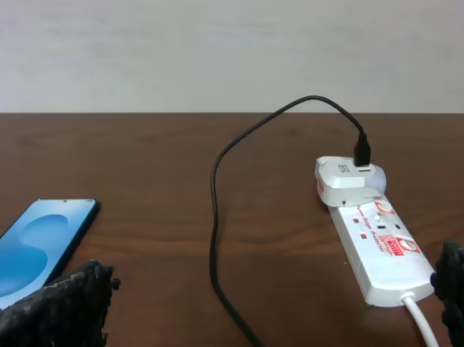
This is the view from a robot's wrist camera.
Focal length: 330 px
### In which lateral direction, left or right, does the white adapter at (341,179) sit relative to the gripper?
right

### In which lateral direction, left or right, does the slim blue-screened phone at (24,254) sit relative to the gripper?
left

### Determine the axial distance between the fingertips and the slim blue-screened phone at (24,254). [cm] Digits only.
16.4

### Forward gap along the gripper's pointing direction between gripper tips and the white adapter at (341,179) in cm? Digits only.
22.4

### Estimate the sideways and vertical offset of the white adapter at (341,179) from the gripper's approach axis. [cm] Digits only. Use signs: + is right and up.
[8.1, -8.2]

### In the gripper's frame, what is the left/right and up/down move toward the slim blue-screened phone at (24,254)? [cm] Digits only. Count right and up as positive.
[-21.7, -12.9]

